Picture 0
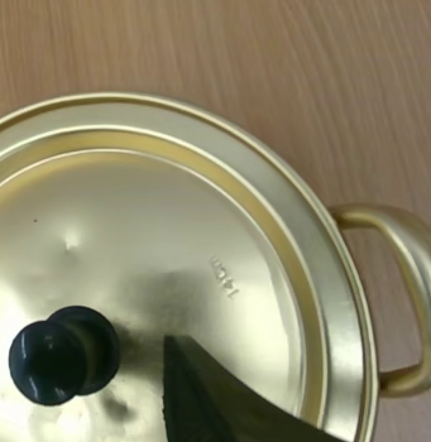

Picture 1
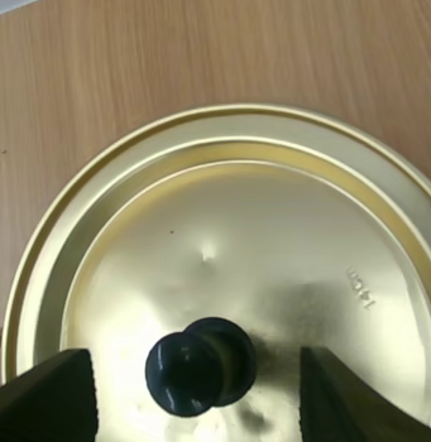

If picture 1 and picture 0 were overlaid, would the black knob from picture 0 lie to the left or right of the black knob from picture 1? Left
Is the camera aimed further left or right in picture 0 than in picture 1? Right
